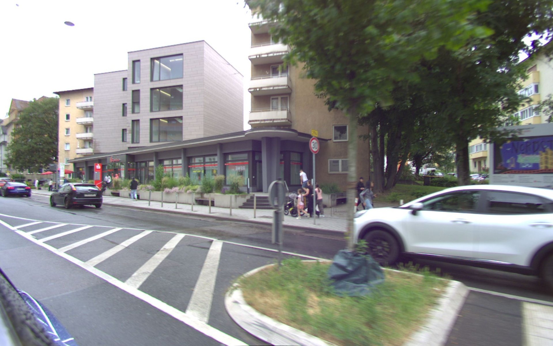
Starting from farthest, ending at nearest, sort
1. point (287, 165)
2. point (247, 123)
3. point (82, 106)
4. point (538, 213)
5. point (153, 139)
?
point (82, 106) → point (153, 139) → point (247, 123) → point (287, 165) → point (538, 213)

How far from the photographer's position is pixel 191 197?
61.6 feet

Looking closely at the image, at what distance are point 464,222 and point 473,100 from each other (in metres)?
6.62

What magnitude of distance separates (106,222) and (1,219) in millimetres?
4332

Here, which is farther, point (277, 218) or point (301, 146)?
point (301, 146)

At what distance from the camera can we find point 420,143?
103ft

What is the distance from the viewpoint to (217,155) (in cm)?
2322

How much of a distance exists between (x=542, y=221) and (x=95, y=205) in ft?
59.9

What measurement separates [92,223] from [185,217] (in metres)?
3.74

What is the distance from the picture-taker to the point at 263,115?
23923mm

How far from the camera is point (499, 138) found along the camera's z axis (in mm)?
8941

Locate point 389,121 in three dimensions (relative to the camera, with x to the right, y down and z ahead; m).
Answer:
(8.72, -3.64, 21.40)

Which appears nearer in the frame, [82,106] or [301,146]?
[301,146]

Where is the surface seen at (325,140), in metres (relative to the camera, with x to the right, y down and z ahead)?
(4.28, -2.45, 23.19)

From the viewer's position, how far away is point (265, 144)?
1999 cm

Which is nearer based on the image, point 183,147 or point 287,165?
point 287,165

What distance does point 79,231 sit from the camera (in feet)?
29.0

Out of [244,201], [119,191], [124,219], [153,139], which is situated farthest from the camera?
[153,139]

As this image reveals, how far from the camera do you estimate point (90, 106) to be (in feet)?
168

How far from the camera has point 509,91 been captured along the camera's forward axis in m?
7.80

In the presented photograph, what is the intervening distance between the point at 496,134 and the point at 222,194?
13.0 meters

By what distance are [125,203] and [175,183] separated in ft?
12.3

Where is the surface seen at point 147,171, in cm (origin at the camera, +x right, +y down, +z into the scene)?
(-1390, -8, 3191)
